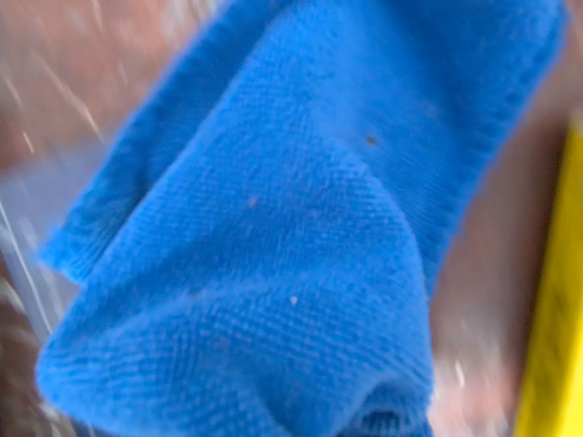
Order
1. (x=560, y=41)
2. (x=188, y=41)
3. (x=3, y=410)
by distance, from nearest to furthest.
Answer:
(x=560, y=41)
(x=188, y=41)
(x=3, y=410)

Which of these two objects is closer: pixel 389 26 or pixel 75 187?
pixel 389 26

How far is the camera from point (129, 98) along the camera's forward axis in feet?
0.323

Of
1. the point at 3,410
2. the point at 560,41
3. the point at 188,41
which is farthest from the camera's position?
the point at 3,410

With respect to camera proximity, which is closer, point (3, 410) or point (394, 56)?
point (394, 56)

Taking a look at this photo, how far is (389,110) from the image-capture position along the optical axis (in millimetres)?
77

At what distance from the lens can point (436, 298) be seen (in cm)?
9.2

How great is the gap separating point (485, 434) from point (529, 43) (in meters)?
0.104

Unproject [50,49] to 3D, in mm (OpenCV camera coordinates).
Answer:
(-77, -50, 100)

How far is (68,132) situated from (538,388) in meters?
0.160

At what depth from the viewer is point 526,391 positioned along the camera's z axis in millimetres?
91

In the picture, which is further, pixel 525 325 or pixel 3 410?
pixel 3 410

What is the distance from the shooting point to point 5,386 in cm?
14.1

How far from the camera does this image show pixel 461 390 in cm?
9.7

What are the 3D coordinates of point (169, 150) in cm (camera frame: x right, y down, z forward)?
(-3.4, -1.8, 8.8)

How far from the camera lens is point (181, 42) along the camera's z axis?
91 mm

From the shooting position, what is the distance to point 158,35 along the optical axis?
0.301 feet

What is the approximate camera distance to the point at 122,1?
0.091 metres

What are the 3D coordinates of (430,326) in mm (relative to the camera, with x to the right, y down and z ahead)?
(42, 30, 94)

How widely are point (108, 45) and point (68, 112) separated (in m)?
0.025

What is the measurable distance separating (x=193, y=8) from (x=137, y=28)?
19mm

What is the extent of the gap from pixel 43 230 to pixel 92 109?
0.156ft
